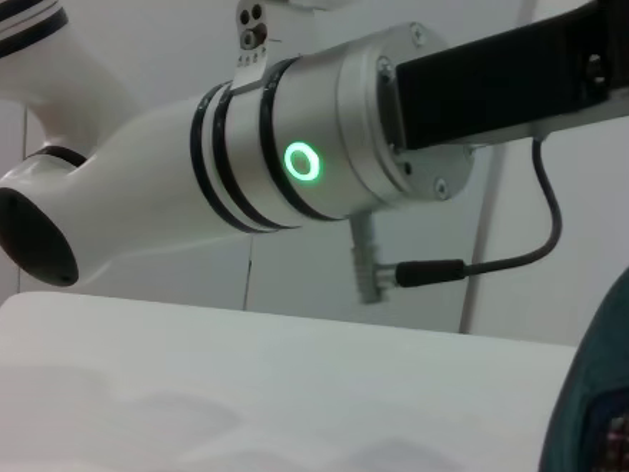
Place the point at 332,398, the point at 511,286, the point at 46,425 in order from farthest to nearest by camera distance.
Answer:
the point at 511,286, the point at 332,398, the point at 46,425

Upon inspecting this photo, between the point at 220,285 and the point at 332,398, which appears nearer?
the point at 332,398

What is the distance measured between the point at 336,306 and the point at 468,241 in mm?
235

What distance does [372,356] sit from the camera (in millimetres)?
662

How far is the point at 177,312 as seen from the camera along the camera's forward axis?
26.93 inches

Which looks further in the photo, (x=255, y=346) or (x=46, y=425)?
(x=255, y=346)

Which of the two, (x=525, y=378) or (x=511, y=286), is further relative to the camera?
(x=511, y=286)

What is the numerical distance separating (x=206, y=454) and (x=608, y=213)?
0.62 m

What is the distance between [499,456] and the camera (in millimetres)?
529

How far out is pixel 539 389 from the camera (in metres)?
0.66

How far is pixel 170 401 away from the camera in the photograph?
528 millimetres

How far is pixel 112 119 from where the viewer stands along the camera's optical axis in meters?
0.38

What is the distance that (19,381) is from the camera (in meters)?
0.52

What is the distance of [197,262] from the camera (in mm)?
1368

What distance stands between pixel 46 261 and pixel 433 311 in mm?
1048

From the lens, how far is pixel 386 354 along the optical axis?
671 millimetres

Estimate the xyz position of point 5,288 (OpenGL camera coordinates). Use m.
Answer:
(-0.486, -0.083, -1.397)

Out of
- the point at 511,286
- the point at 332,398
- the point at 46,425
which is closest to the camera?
the point at 46,425

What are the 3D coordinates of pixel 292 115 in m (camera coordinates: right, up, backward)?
(-0.008, 0.042, -0.307)

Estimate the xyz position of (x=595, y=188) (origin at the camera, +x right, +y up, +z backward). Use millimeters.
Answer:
(319, 55, -974)

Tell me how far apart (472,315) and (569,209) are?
35.8 cm

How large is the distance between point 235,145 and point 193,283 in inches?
42.34

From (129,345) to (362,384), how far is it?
0.536 ft
